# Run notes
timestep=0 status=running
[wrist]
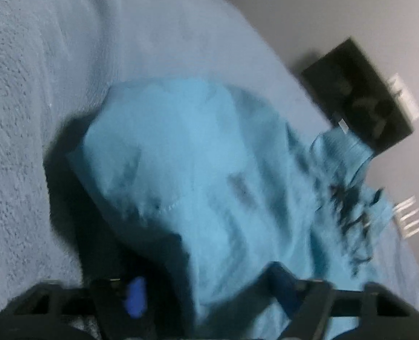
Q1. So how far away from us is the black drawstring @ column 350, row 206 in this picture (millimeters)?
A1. 446 mm.

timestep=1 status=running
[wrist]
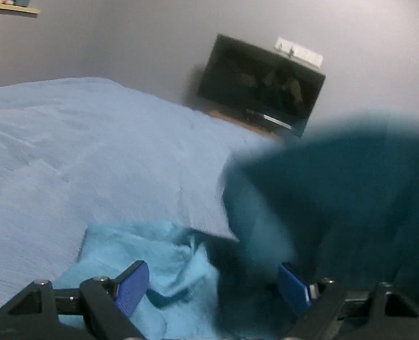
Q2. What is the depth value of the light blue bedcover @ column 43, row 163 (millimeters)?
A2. 333 mm.

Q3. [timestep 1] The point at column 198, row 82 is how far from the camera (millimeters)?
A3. 1879 mm.

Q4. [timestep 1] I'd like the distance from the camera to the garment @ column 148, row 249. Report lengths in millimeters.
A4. 224 mm.

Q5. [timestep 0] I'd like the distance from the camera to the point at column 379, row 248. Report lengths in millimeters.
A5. 615 mm.

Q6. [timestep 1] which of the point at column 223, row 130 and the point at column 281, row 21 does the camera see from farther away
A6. The point at column 281, row 21.

